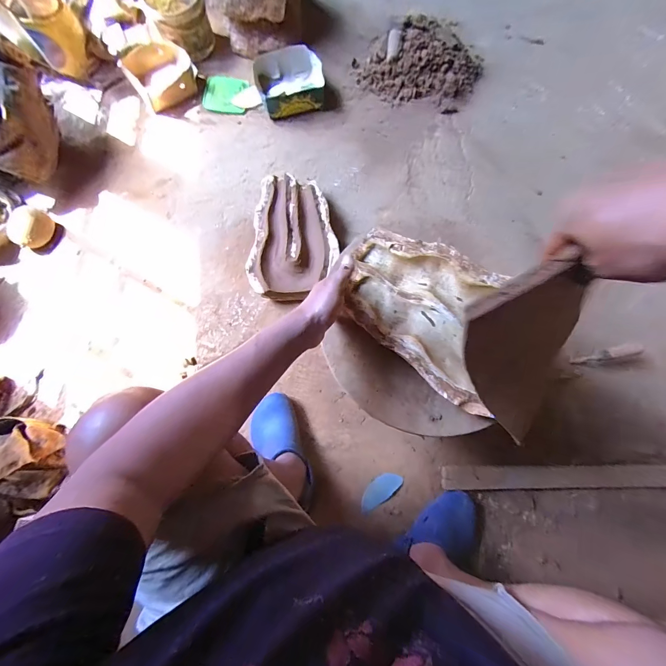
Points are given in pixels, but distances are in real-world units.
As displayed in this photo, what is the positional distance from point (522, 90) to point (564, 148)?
26.4 cm

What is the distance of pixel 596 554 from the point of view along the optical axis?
2.389ft

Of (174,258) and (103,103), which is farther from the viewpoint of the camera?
(103,103)

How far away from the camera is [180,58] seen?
39.87 inches

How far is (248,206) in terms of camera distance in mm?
929

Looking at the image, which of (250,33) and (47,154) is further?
(250,33)

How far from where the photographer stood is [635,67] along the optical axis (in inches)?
40.36

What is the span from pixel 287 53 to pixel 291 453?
1.155 metres

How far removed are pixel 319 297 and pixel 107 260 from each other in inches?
30.83

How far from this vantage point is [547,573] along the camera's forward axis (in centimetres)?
66.2

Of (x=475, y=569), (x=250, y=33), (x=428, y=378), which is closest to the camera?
(x=428, y=378)

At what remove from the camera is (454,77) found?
992 mm

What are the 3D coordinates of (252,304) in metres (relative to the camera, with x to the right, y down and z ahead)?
(-0.216, -0.076, 0.864)

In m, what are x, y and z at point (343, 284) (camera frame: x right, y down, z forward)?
(0.014, -0.066, 0.437)

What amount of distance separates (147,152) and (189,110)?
0.190m

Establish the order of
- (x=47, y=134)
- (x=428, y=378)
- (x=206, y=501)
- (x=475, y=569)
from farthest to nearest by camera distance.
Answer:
(x=47, y=134)
(x=475, y=569)
(x=428, y=378)
(x=206, y=501)

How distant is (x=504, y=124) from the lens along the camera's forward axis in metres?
0.997

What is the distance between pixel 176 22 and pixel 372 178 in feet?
2.377

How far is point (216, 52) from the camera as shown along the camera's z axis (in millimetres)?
1046

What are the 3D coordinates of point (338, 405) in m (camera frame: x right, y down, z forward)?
(0.013, 0.181, 0.809)

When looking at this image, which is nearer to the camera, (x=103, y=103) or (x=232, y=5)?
(x=232, y=5)

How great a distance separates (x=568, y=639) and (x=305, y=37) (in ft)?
5.155

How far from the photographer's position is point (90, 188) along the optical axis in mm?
983
